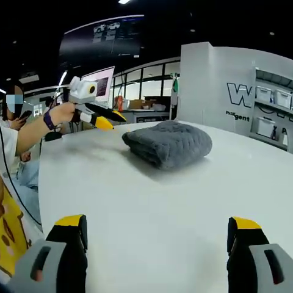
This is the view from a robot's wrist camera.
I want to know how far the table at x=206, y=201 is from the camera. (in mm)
The table at x=206, y=201 has a depth from the camera of 180mm.

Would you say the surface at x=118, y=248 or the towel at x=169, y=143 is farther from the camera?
Of the surface at x=118, y=248 and the towel at x=169, y=143, the camera is farther from the towel at x=169, y=143.

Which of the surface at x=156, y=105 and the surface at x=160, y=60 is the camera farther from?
Of the surface at x=156, y=105 and the surface at x=160, y=60, the one farther from the camera is the surface at x=160, y=60.

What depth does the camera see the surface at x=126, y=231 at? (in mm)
The surface at x=126, y=231 has a depth from the camera of 131mm.

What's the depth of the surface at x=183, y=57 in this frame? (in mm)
The camera is separated from the surface at x=183, y=57 by 2380mm.

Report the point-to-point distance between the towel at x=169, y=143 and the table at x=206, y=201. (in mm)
The 3D distance between the towel at x=169, y=143 and the table at x=206, y=201 comes to 141mm.

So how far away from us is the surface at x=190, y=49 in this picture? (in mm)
From the viewpoint of this photo, the surface at x=190, y=49 is 2199mm away.

